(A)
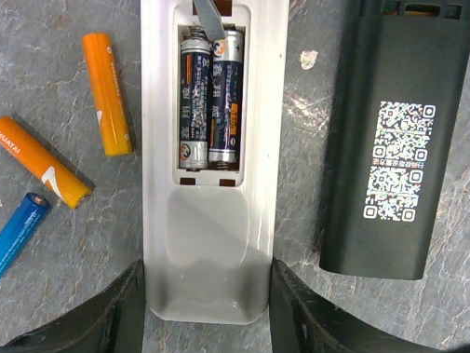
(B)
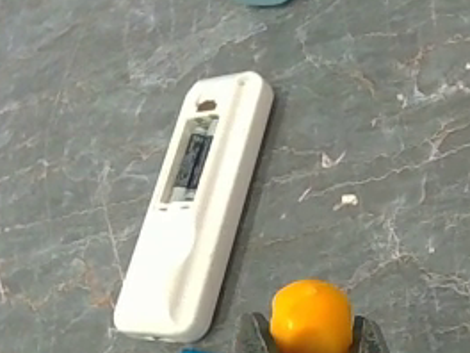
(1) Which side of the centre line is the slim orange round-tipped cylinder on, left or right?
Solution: Right.
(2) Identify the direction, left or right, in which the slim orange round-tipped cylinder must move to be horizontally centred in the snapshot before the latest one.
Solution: Right.
